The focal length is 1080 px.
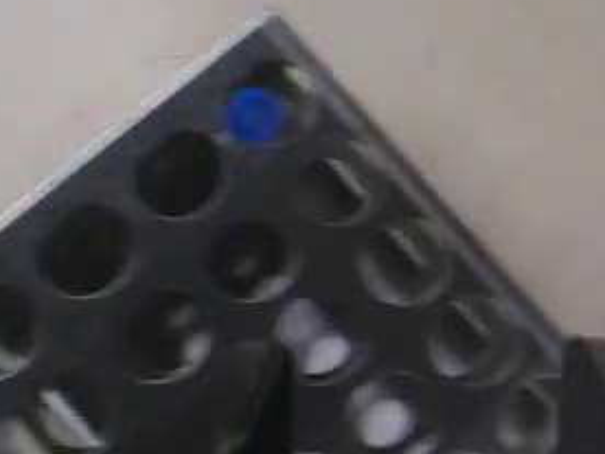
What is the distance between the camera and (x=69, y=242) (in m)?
0.252

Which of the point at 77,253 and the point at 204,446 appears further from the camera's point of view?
the point at 77,253

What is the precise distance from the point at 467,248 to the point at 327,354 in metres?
0.041

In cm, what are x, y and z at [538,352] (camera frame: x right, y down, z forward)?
(5.5, 2.9, 25.1)

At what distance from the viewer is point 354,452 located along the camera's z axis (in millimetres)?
251

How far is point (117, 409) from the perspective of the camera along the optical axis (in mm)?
251

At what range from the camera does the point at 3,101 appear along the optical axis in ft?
1.109

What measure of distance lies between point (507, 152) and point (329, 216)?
106 millimetres

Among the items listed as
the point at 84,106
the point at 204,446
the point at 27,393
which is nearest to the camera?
the point at 204,446

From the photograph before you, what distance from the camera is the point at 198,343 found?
0.830ft

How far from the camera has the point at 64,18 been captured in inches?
13.41

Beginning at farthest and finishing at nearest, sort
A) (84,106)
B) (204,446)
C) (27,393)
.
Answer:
(84,106)
(27,393)
(204,446)

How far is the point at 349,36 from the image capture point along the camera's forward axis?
34.3 cm

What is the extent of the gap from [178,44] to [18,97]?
5.0 centimetres

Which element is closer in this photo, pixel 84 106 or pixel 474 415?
pixel 474 415

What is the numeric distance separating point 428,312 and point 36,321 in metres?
0.087

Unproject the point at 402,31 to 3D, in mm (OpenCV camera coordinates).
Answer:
(32, -63, 343)

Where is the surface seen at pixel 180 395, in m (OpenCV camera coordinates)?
(-0.026, 0.037, 0.251)

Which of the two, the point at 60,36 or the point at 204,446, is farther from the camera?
the point at 60,36

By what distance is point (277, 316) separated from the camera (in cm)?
25.1

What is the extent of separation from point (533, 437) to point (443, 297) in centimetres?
3.8

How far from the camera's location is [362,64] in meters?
0.342
